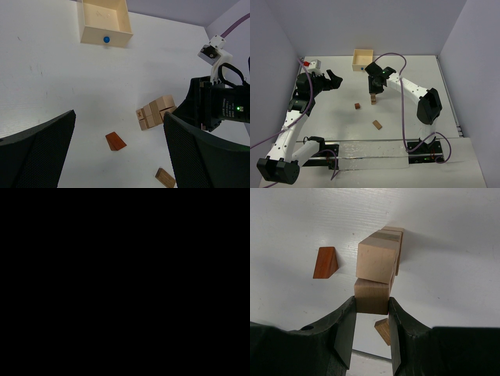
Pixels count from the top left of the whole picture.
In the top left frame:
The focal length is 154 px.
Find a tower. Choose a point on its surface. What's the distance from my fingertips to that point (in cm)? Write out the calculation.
Where the fingertips would meet: pixel (118, 113), depth ≈ 14.9 cm
Tower: pixel (155, 113), depth ≈ 39.1 cm
Forward = object depth − fingertip depth = 39.1 − 14.9 = 24.2 cm
Right of the fingertips ≈ 8.6 cm
Down from the fingertips ≈ 3.0 cm
Straight-line distance = √(forward² + right² + down²) = √(24.2² + 8.6² + 3.0²) = 25.9 cm
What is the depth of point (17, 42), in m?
0.389
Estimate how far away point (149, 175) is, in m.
0.426
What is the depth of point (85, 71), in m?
0.443
